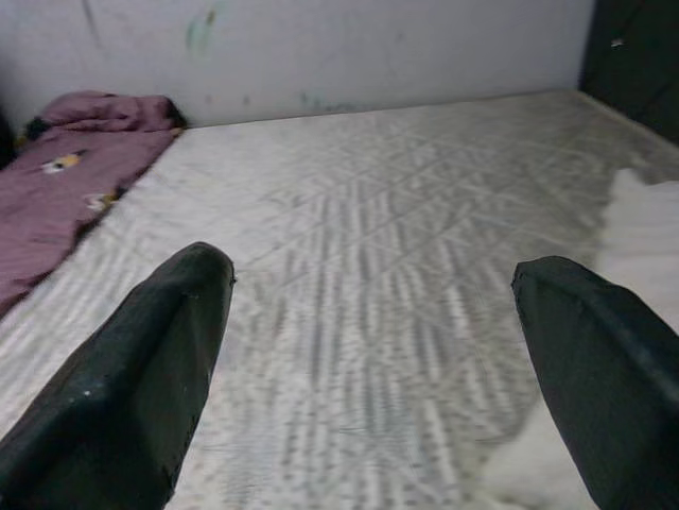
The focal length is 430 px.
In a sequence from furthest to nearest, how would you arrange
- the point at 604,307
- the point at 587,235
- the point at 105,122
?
the point at 105,122
the point at 587,235
the point at 604,307

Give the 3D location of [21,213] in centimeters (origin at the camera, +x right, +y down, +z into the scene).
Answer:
(-68.9, -8.6, 93.7)

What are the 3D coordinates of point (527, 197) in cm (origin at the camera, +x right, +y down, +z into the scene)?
(35.9, -10.5, 81.8)

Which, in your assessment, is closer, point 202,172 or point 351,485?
point 351,485

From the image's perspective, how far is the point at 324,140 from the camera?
45.14 inches

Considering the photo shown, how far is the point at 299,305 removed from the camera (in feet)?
2.08

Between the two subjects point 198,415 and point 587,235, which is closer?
point 198,415

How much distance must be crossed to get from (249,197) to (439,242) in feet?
1.41

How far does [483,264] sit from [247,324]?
1.209ft

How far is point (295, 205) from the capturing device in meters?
0.88

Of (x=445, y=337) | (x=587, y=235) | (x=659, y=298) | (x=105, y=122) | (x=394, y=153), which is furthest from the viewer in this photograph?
(x=105, y=122)

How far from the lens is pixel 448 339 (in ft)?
1.82

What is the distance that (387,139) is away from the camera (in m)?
1.11

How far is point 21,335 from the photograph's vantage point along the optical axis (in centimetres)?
65.9

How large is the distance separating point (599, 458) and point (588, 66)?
1.40 metres

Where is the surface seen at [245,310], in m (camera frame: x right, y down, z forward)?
(-0.138, 0.086, 0.641)

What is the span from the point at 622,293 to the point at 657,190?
63.9 cm

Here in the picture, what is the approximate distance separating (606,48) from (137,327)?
53.68 inches

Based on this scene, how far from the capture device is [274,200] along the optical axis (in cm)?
90.7

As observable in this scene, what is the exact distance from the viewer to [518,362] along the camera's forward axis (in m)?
0.51

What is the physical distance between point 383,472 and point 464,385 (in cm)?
13.8

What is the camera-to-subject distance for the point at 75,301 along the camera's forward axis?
2.335ft

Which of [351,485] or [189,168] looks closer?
[351,485]
